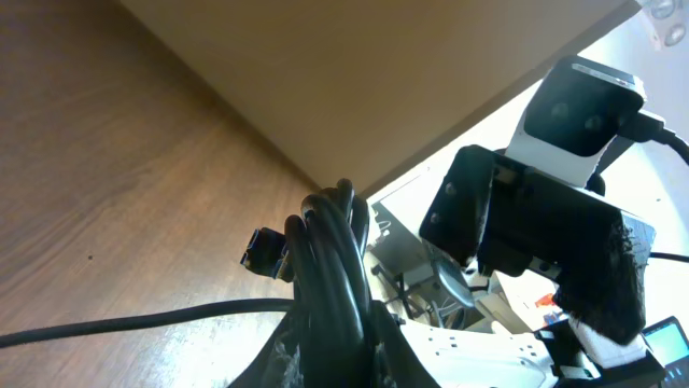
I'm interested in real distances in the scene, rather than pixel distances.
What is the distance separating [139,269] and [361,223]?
40.1 cm

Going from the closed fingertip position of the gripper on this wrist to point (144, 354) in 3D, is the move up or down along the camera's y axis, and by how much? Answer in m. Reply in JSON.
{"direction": "down", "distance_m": 0.132}

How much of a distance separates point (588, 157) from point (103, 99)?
0.620 meters

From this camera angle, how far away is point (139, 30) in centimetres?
72.7

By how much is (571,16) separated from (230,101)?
780 mm

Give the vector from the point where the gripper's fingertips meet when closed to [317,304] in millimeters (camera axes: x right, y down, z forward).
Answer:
(-5, -9, -17)

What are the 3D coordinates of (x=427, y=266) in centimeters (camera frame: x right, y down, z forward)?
(70.5, 61.2, 297.7)

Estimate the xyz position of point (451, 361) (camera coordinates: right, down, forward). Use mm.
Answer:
(126, 197, 411)

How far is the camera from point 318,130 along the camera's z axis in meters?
0.879

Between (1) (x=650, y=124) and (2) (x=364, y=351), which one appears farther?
(1) (x=650, y=124)

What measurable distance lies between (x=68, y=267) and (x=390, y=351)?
0.410 metres

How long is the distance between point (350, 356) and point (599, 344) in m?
0.457

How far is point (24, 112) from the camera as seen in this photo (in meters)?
0.418

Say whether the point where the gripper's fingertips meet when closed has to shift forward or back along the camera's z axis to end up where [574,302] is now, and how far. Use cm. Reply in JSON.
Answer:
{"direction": "forward", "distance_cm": 9.1}

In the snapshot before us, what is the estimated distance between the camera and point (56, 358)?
30.3 cm

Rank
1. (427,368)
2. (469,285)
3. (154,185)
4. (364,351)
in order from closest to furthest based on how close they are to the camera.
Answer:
1. (364,351)
2. (427,368)
3. (154,185)
4. (469,285)

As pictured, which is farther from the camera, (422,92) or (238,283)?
(422,92)

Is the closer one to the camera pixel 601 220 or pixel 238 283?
pixel 601 220

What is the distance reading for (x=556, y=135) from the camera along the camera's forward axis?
0.648 feet

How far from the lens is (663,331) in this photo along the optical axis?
3.756ft

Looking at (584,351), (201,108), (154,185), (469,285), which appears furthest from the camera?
(469,285)

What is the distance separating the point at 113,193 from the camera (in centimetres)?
44.6

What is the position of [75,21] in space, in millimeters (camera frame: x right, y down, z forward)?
(-459, -296, 589)

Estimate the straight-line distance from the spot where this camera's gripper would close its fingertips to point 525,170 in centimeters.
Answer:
16.4

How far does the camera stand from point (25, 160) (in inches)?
15.14

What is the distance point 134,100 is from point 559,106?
62.3 centimetres

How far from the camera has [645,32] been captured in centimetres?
215.0
